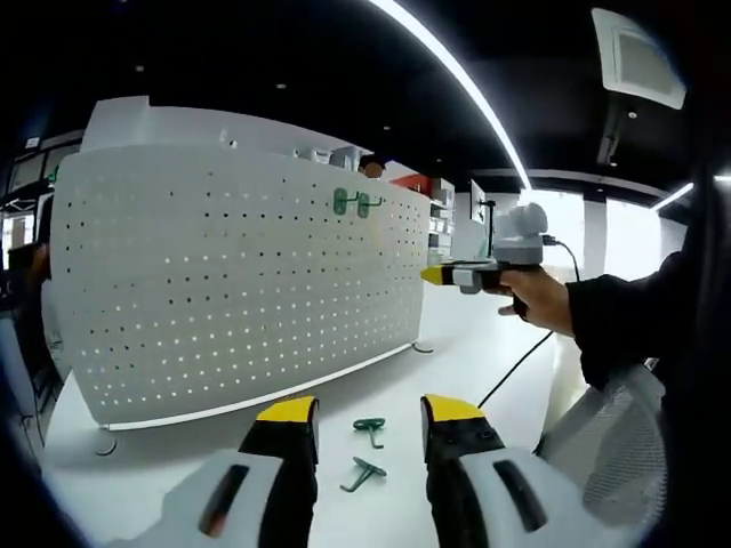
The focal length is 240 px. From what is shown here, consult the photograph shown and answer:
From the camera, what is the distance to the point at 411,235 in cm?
52.1

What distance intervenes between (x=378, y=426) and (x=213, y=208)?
1.186 feet

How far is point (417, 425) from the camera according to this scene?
306 mm

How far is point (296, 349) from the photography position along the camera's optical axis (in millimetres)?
365

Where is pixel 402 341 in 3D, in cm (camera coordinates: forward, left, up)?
(56.9, -8.5, -14.0)

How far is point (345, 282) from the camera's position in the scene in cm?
41.2

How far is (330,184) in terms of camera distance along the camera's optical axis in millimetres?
354

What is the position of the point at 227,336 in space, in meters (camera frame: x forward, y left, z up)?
(0.282, 0.188, -0.071)

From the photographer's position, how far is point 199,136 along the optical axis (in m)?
1.819

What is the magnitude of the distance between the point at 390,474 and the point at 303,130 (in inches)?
137.87

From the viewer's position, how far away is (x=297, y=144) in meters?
2.710

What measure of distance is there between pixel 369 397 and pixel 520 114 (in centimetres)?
364.0

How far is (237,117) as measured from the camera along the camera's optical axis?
80.74 inches

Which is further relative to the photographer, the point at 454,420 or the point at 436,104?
the point at 436,104

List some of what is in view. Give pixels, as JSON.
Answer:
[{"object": "table", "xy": [150, 468]}]

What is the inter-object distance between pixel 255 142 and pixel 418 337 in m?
2.909

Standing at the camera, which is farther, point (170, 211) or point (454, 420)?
point (170, 211)

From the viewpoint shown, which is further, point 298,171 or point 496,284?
point 298,171
